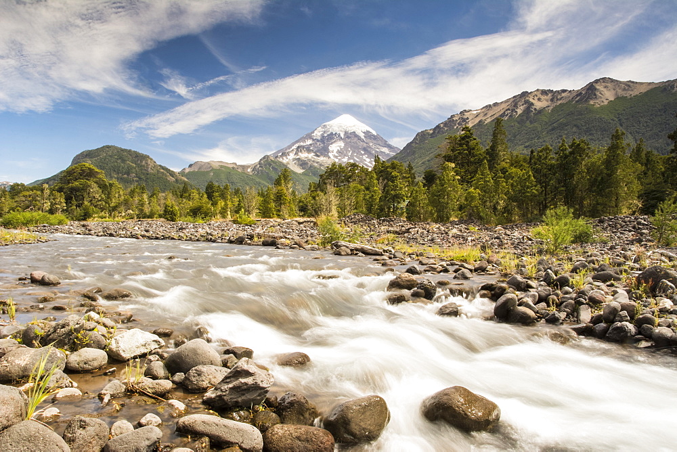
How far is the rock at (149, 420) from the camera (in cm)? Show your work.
Endpoints: (138, 422), (161, 421)
True span ≈ 26.9 cm
Span in the image = √((161 − 138)² + (422 − 421)²) = 23 px
Focal length ≈ 330 px
Distance from the camera = focal length × true span / span in the image = 330 × 26.9 / 23 = 386.0 cm
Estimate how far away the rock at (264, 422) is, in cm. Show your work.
Endpoints: (254, 425), (275, 413)
True span ≈ 30.2 cm
Span in the image = √((275 − 254)² + (425 − 413)²) = 24 px
Distance from the camera = focal length × true span / span in the image = 330 × 30.2 / 24 = 415.2 cm
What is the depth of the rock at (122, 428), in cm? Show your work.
Endpoints: (110, 434), (133, 426)
True span ≈ 25.8 cm
Span in the image = √((133 − 110)² + (434 − 426)²) = 24 px
Distance from the camera = focal length × true span / span in the image = 330 × 25.8 / 24 = 354.8 cm
